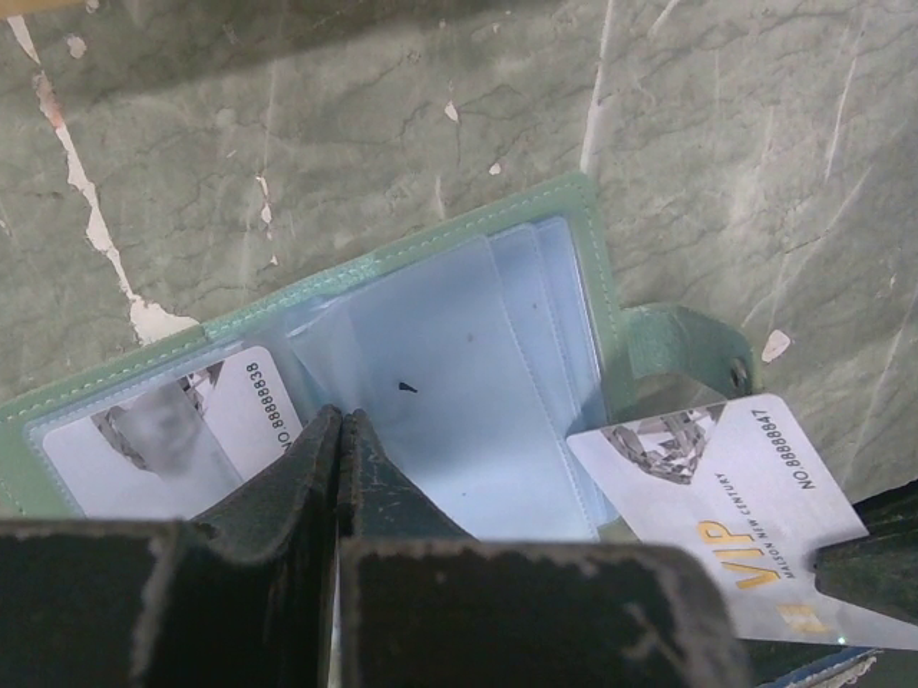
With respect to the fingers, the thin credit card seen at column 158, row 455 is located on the left.
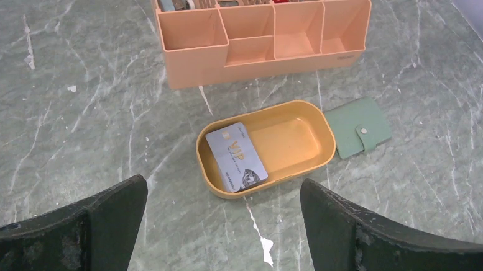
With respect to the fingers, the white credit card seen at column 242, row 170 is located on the right.
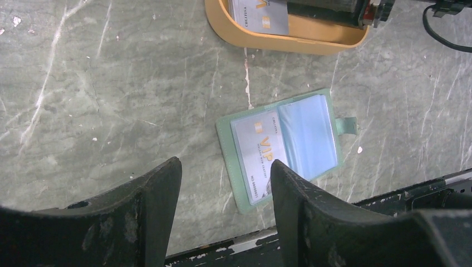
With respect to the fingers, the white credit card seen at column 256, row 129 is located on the right.
